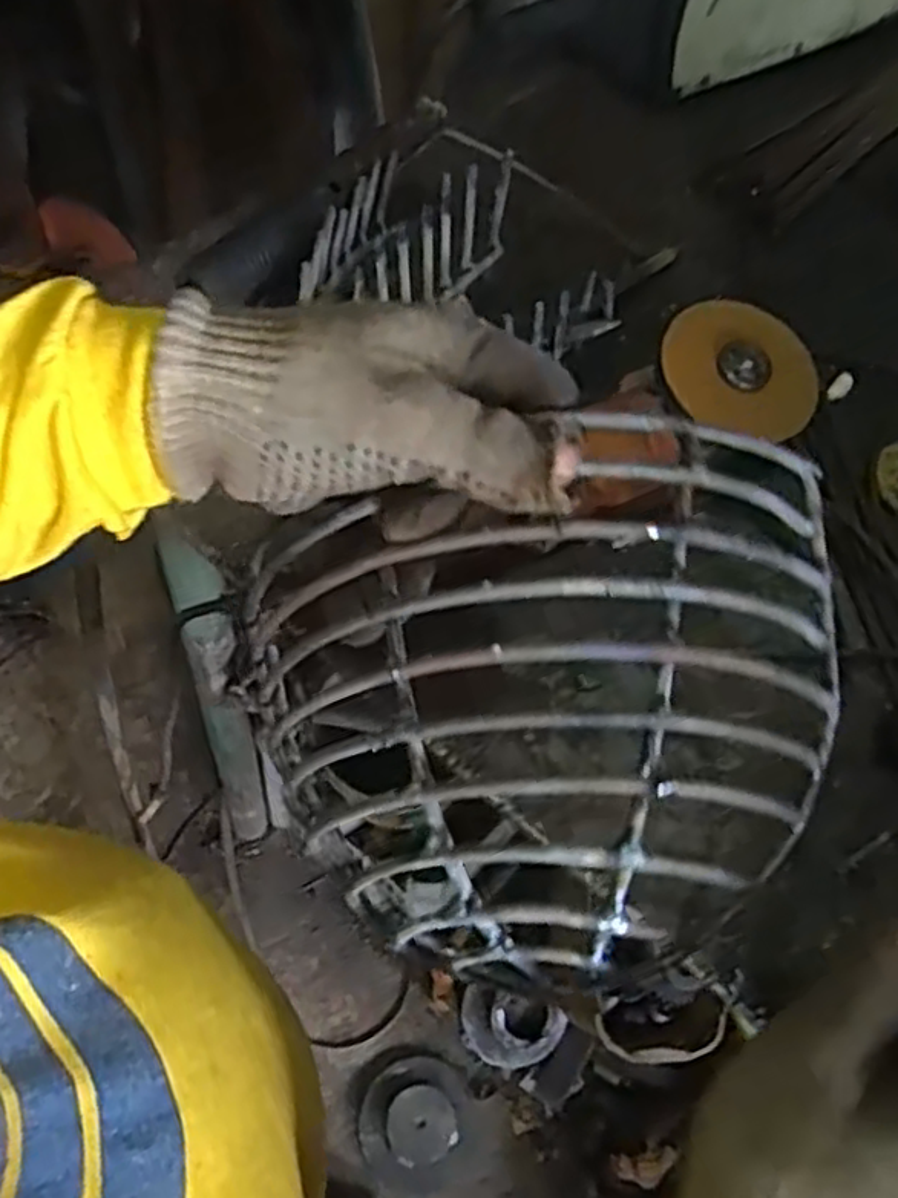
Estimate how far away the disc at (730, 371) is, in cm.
50.3
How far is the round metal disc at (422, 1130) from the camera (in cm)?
113.9
